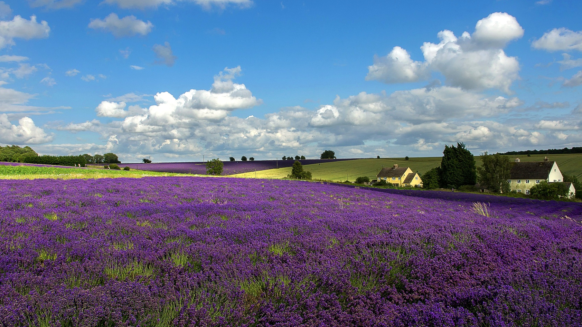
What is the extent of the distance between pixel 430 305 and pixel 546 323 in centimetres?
94

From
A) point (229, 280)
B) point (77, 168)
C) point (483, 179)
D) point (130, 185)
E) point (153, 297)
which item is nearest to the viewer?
point (153, 297)

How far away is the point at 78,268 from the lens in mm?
3036

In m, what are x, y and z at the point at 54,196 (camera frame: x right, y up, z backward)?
(-6.12, -0.87, -8.00)

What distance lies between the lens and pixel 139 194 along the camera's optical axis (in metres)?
9.75

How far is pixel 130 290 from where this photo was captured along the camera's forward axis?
8.61 ft

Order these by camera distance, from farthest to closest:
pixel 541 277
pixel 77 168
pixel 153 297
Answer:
1. pixel 77 168
2. pixel 541 277
3. pixel 153 297

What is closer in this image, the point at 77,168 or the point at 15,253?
the point at 15,253

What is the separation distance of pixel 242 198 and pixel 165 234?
556 cm

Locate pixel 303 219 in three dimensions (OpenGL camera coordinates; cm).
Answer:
(22, -105, -589)

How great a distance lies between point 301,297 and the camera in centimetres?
293

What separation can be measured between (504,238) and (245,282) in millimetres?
4509

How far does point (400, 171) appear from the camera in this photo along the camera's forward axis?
72.3 meters

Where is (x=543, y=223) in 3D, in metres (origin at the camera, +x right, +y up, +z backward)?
(5.76, -1.37, -7.30)

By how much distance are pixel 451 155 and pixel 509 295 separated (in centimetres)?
7110

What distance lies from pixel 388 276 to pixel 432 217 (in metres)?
4.60

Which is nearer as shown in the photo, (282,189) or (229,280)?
(229,280)

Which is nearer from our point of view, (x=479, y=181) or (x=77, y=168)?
(x=77, y=168)

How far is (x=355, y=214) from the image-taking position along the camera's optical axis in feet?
23.7

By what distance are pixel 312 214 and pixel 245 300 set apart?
3.87 metres

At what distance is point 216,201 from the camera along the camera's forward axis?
8.88 metres

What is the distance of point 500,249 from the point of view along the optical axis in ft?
15.4

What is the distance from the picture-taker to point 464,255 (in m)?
4.53
